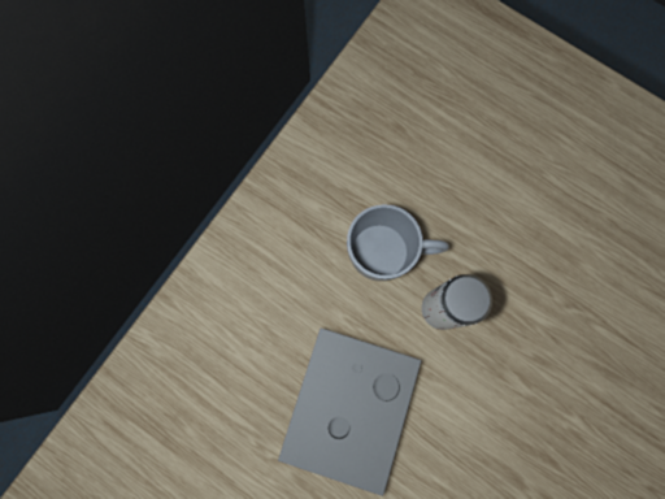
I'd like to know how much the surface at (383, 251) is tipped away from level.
0 deg
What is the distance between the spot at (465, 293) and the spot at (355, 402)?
0.19 metres
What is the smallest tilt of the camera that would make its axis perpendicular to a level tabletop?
11 deg
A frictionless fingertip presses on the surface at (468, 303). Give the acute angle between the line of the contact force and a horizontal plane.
90 deg
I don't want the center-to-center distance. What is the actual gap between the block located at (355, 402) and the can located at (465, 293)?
0.04 metres
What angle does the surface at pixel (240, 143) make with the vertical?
0 deg
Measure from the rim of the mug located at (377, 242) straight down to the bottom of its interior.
0.07 metres
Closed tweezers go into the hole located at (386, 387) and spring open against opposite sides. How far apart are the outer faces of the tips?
0.03 metres
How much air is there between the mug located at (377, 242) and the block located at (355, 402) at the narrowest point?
0.07 metres
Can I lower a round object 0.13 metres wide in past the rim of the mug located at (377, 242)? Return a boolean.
false
